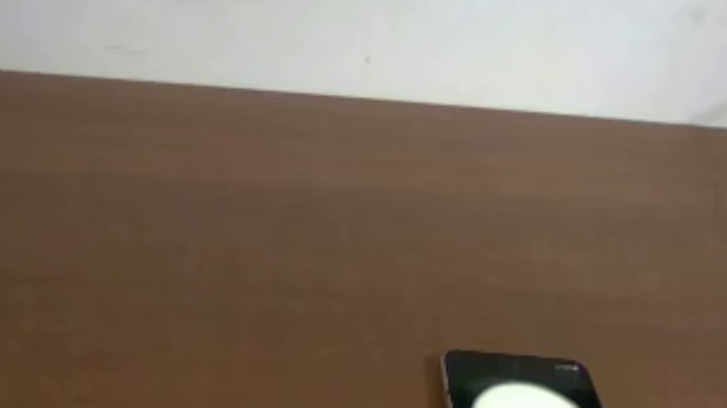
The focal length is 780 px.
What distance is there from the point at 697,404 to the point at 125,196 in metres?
0.328

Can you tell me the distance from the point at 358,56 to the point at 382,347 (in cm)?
30.5

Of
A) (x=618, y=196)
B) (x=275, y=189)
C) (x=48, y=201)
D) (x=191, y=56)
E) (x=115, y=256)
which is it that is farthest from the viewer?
(x=191, y=56)

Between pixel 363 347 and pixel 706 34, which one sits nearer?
pixel 363 347

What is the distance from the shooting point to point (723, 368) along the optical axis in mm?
400

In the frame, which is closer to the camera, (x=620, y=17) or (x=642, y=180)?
(x=642, y=180)

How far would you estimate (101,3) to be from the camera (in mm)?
564

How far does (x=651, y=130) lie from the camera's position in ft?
2.199

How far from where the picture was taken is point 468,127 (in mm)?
616

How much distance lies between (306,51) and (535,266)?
0.260 m

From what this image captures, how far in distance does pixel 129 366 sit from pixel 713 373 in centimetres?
28.7

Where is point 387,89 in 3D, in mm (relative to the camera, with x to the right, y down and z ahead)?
(19, -93, 634)

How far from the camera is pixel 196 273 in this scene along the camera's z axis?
15.82 inches

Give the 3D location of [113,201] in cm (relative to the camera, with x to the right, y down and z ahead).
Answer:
(-14.6, -0.1, 44.8)

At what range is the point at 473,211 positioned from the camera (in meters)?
0.500

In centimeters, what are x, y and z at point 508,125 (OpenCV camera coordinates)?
(11.7, -6.3, 62.9)

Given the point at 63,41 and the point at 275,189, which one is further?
the point at 63,41

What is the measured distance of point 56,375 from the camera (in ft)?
1.071

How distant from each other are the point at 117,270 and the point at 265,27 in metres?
0.265

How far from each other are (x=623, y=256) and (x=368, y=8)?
266mm

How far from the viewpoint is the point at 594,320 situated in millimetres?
420

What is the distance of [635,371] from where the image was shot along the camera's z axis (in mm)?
387

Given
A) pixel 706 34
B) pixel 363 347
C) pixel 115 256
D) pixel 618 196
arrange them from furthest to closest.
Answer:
pixel 706 34
pixel 618 196
pixel 115 256
pixel 363 347
